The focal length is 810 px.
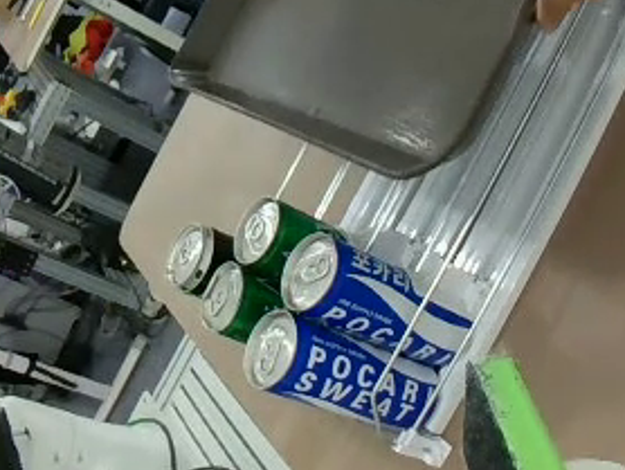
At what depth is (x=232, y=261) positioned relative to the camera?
0.625 metres

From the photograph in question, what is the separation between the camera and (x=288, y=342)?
1.625 ft

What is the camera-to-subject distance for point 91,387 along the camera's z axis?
2942 millimetres

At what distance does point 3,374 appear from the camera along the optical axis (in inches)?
114.52

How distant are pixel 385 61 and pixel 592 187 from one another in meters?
0.168

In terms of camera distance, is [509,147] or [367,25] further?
[509,147]

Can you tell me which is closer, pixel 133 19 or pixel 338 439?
pixel 338 439

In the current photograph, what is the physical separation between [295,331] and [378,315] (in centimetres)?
5.4

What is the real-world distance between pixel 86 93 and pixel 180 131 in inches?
68.10

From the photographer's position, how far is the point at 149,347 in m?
2.921

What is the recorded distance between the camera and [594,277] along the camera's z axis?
0.507 metres

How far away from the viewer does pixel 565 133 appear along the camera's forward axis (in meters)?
0.559

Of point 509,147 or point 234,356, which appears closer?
point 509,147

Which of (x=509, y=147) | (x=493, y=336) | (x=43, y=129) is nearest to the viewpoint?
(x=493, y=336)

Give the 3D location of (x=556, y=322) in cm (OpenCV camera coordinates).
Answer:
(15.9, 5.9, 51.7)

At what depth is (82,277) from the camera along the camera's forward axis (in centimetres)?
281.5

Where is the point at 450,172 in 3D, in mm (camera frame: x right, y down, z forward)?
(110, -49, 640)

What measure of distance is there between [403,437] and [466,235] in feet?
0.521

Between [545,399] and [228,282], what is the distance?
23.1 cm

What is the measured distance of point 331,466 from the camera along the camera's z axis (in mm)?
633

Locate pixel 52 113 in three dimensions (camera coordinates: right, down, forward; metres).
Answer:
(-0.844, -0.387, 2.538)

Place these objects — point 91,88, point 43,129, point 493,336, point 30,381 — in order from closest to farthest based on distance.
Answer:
point 493,336 → point 43,129 → point 91,88 → point 30,381

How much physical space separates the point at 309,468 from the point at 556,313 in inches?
9.92
